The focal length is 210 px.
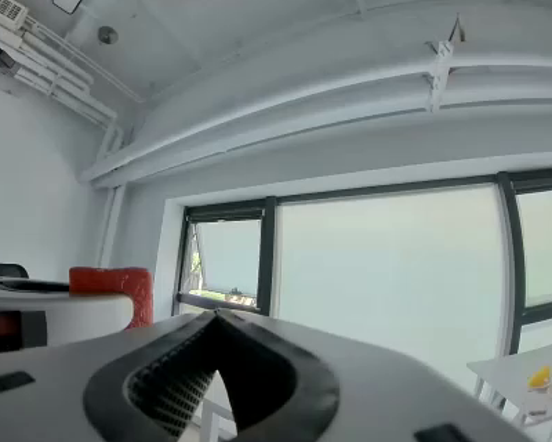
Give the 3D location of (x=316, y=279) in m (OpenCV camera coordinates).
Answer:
(0.287, 0.401, 1.465)

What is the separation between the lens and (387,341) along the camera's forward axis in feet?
4.024

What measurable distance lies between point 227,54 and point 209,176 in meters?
1.272

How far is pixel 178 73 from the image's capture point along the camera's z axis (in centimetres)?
179.8

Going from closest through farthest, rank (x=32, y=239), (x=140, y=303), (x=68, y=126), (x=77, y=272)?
(x=77, y=272)
(x=140, y=303)
(x=32, y=239)
(x=68, y=126)

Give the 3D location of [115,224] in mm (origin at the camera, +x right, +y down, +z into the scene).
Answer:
(-1607, 61, 1702)

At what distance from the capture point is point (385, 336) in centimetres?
123.9

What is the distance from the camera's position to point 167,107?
182.8 cm

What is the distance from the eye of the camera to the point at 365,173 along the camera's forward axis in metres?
1.178

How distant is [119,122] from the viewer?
1.827 m

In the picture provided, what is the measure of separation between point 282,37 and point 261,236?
1.694 metres

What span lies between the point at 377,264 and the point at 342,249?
0.242 meters

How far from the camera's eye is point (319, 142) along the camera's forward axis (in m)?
1.275

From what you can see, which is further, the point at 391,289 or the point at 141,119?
the point at 141,119

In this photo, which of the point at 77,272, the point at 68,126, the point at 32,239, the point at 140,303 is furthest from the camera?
the point at 68,126

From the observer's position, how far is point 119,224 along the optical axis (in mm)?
1883

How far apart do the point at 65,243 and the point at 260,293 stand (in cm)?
208.8

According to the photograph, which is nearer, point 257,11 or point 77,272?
point 77,272

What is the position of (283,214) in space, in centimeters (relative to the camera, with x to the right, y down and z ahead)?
(6.0, -4.7, 164.0)

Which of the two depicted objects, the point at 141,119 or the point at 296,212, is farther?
the point at 141,119

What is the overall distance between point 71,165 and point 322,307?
9.182 feet

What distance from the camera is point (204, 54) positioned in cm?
162.0

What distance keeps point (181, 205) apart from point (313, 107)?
56.66 inches
